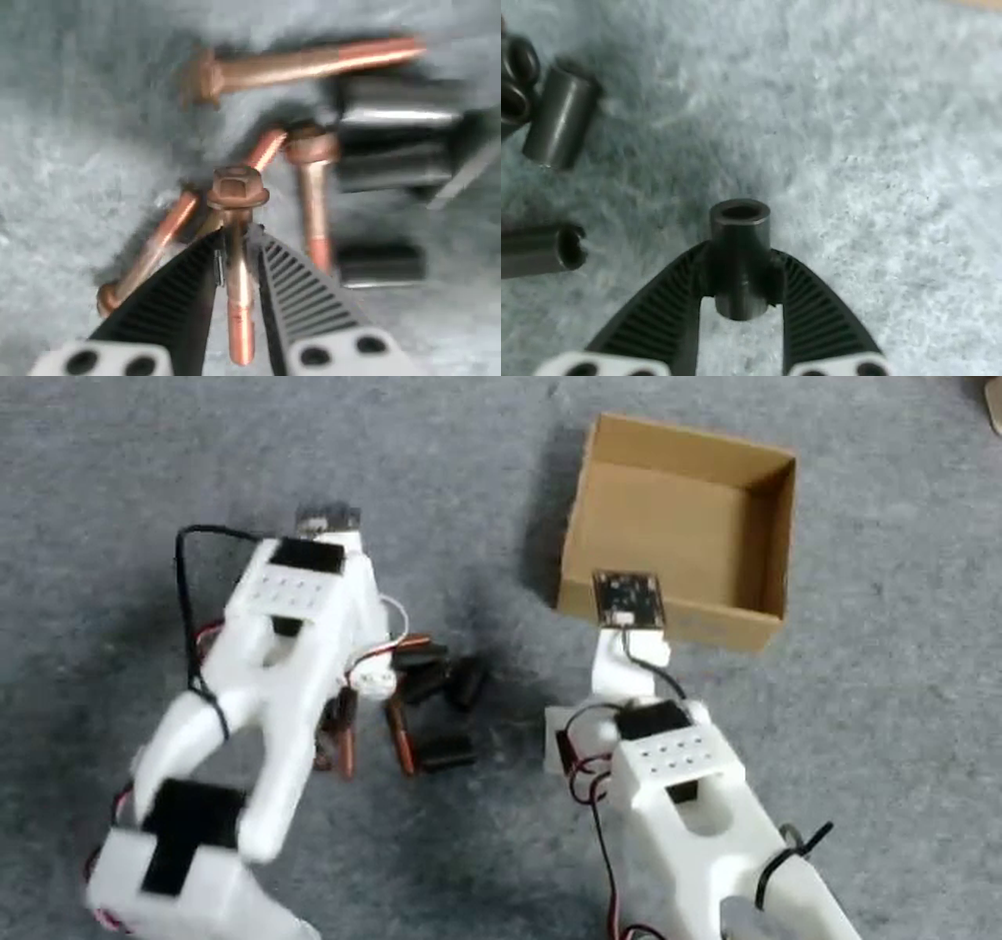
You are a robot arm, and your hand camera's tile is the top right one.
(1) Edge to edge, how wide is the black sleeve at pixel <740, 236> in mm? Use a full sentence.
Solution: The span of the black sleeve at pixel <740, 236> from edge to edge is 20 millimetres.
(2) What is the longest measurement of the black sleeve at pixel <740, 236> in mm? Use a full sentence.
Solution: End to end, the black sleeve at pixel <740, 236> spans about 39 millimetres.
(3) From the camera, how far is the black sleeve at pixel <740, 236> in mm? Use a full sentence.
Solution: Relative to the camera, the black sleeve at pixel <740, 236> sits at a depth of 105 millimetres.
